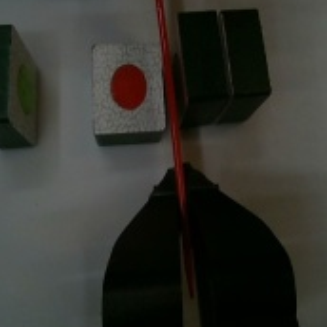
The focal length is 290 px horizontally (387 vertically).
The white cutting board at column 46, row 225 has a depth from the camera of 15cm.
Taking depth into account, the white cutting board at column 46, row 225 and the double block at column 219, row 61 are 10cm apart.
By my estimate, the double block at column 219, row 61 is 13cm from the camera.
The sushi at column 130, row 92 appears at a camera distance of 13cm.
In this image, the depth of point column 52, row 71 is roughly 16cm.
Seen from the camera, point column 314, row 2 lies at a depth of 17cm.
